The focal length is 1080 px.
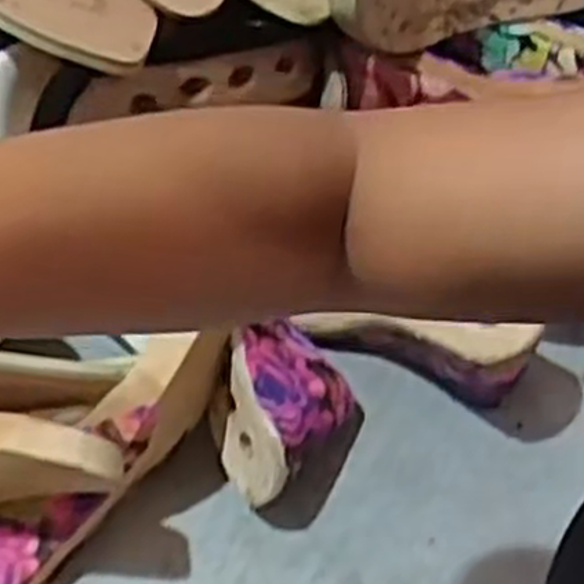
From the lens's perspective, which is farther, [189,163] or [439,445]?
[439,445]

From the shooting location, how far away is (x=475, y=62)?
751 mm

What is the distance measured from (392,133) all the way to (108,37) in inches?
13.65

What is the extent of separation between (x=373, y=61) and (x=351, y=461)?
10.57 inches

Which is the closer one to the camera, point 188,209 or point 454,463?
point 188,209

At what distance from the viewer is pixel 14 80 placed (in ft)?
2.301

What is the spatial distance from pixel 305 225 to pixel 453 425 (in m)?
0.387

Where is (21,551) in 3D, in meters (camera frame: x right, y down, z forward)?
(-0.158, 0.153, 0.638)

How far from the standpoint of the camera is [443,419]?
0.697 meters

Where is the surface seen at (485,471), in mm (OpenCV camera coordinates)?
(124, 115, 680)

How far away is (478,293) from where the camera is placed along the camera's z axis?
1.111 ft

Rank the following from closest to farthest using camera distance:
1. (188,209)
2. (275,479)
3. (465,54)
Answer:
(188,209)
(275,479)
(465,54)

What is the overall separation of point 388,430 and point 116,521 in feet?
0.595

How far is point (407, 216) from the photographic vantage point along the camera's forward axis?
33.6cm

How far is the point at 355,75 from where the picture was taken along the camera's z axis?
2.435 feet

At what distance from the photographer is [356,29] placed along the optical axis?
2.257 ft

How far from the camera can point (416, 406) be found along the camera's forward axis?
70.0cm

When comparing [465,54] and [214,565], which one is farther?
[465,54]

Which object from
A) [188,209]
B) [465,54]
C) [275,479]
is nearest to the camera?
[188,209]

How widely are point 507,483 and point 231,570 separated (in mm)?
182

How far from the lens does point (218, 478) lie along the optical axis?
0.684 m

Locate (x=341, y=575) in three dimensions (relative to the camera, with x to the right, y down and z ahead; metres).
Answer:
(0.030, 0.173, 0.651)

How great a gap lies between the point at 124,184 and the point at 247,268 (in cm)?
4.8
